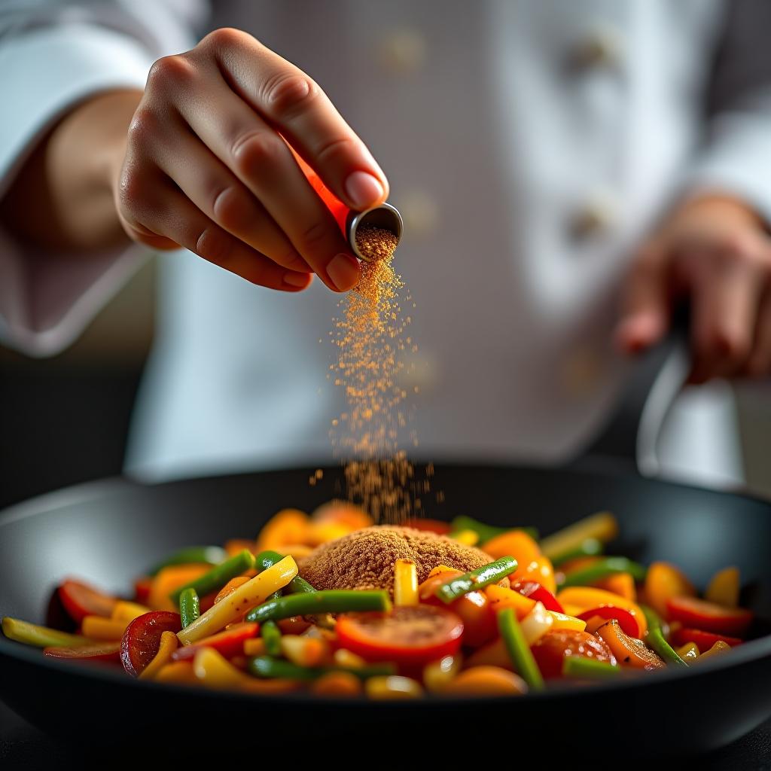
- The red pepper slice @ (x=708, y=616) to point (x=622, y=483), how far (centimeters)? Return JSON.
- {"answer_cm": 11.9}
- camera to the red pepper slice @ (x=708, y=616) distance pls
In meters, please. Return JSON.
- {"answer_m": 0.559}
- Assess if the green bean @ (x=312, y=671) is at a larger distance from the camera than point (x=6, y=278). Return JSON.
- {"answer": false}
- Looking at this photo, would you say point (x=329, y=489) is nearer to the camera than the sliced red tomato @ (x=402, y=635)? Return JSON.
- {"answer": false}
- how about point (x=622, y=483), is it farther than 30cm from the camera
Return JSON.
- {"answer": true}
